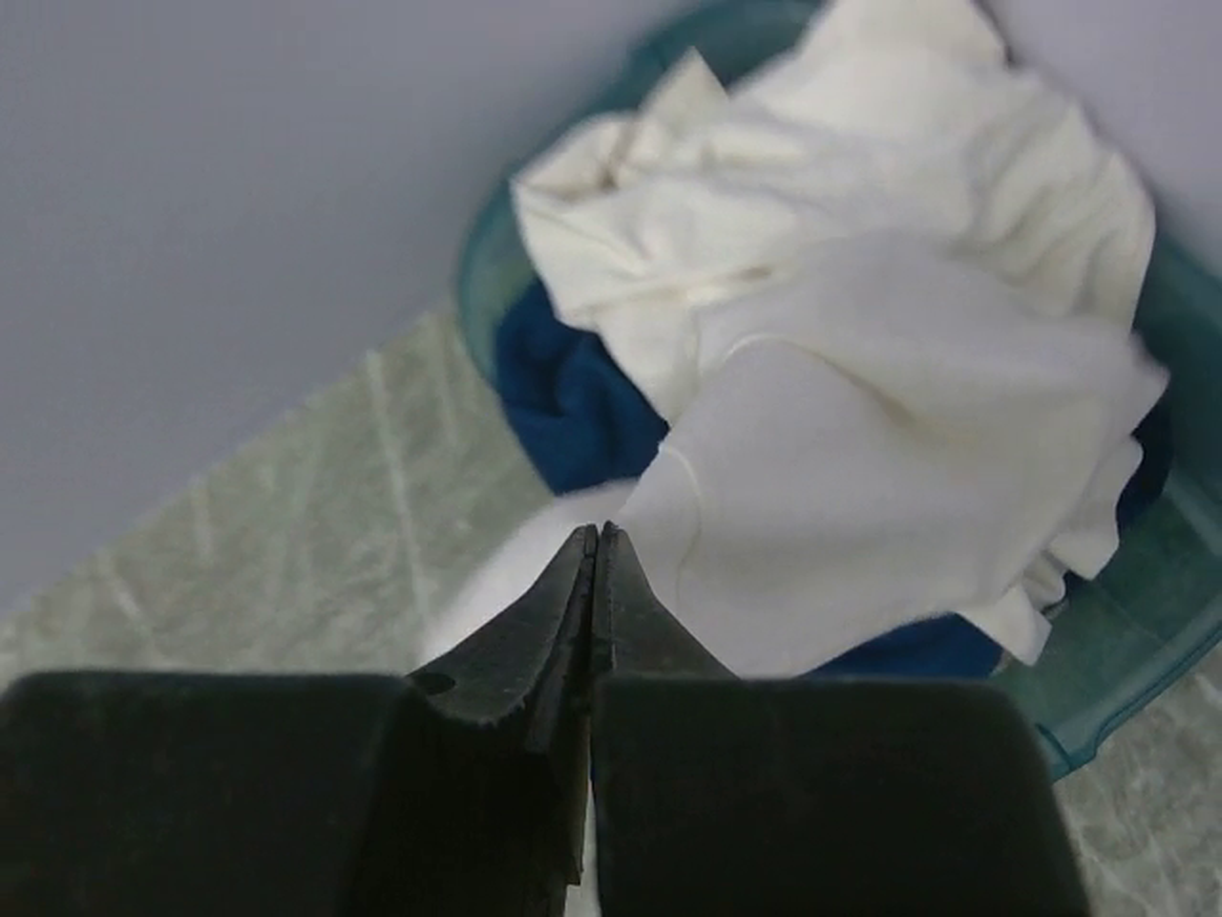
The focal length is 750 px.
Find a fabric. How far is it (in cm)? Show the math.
Location: (583, 421)
Edges: (517, 434), (611, 359)
Size in pixels = √((611 − 517)² + (434 − 359)²) = 120 px
Real size ≈ 5.6 cm
Depth = focal length × real size / size in pixels = 750 × 5.6 / 120 = 35.0 cm
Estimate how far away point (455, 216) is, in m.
0.42
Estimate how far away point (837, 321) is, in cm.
24.5
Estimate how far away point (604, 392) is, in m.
0.34
